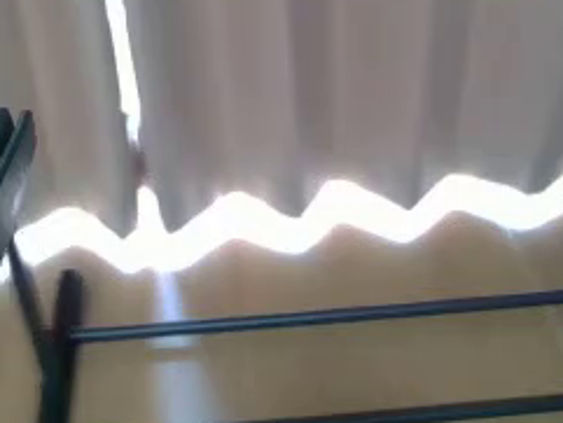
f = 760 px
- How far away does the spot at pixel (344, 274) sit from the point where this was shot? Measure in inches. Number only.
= 42
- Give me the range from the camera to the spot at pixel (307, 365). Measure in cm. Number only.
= 96
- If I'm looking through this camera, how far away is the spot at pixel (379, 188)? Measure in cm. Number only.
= 112
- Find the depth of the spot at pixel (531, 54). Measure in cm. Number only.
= 99
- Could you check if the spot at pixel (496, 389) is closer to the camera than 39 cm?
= No.
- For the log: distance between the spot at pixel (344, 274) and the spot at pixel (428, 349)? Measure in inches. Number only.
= 6
